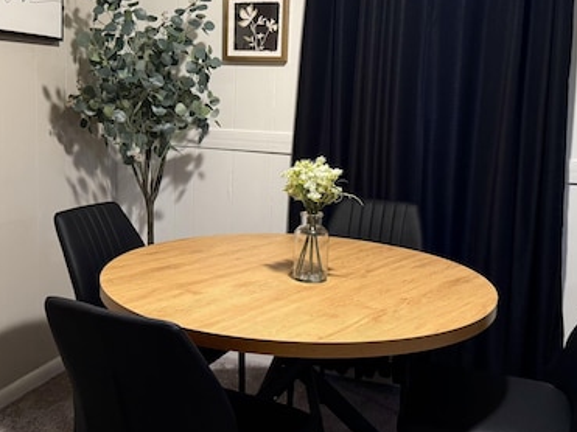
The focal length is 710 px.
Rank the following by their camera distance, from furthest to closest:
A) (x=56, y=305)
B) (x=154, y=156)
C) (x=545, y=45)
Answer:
(x=154, y=156)
(x=545, y=45)
(x=56, y=305)

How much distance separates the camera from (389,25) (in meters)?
2.90

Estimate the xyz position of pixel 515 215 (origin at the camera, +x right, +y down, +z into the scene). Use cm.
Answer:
(90, -1, 285)

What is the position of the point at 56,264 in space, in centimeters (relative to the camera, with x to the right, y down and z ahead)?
(-103, 22, 312)

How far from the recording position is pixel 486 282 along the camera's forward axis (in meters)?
2.09

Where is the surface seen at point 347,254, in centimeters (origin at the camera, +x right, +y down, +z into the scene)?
(20, 13, 240)

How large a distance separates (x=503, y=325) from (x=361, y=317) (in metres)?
1.41

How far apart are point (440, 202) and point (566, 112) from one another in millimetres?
601

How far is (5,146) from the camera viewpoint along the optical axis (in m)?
2.72

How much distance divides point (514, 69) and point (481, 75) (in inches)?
5.1

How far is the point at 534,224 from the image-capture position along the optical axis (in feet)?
9.31

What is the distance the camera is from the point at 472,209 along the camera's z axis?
293 centimetres

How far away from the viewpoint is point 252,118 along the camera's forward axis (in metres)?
3.29

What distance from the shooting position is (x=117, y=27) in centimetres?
307

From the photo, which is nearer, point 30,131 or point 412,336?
point 412,336

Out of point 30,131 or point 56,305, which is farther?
point 30,131

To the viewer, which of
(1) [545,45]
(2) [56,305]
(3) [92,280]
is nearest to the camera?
(2) [56,305]

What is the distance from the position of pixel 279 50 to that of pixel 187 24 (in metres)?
0.47

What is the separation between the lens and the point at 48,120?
9.70 feet

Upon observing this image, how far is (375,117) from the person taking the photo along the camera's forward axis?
298 cm

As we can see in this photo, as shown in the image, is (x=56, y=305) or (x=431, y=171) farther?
(x=431, y=171)

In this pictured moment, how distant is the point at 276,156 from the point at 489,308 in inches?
64.6

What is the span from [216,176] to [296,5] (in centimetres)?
88
